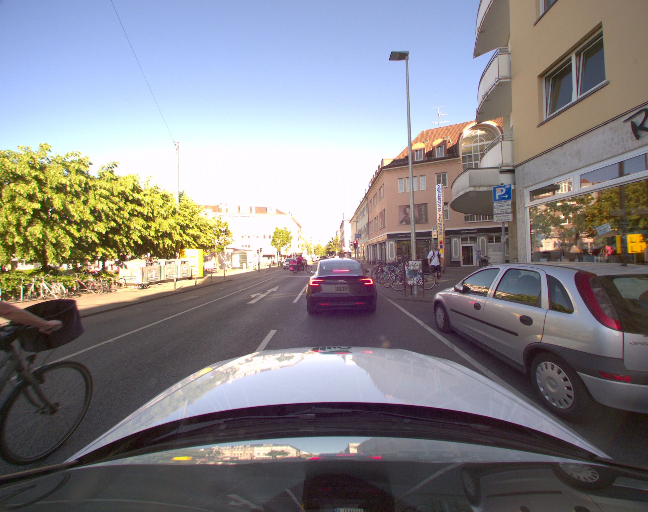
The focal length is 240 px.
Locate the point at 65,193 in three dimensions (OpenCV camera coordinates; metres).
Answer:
(-12.77, -2.93, 11.76)

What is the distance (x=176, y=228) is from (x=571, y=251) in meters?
21.6

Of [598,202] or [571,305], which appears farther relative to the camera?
[598,202]

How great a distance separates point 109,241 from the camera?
1415 cm

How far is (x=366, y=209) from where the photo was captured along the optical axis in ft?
138

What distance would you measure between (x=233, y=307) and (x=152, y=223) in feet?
40.2

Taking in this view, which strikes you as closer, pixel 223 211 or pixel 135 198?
pixel 135 198

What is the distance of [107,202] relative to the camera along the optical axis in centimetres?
1271

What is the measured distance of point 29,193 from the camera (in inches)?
378

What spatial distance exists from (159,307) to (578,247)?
42.4 feet

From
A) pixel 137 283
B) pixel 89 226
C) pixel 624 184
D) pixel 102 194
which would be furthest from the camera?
pixel 137 283

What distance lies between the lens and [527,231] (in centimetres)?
818

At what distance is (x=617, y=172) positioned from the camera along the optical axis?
660 centimetres

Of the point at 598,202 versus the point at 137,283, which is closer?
the point at 598,202

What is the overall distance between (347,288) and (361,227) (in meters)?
43.7

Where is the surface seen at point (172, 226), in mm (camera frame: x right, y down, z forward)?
(-11284, -1991, 17505)

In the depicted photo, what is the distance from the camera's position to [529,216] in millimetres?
8065

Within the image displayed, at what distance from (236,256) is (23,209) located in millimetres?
26811

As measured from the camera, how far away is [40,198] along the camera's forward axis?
9929 millimetres

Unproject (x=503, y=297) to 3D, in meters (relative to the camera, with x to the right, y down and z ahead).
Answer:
(2.27, 0.54, 3.13)

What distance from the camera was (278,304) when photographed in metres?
7.75

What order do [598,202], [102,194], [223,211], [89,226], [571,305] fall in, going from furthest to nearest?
[223,211], [102,194], [89,226], [598,202], [571,305]

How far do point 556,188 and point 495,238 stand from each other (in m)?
17.7
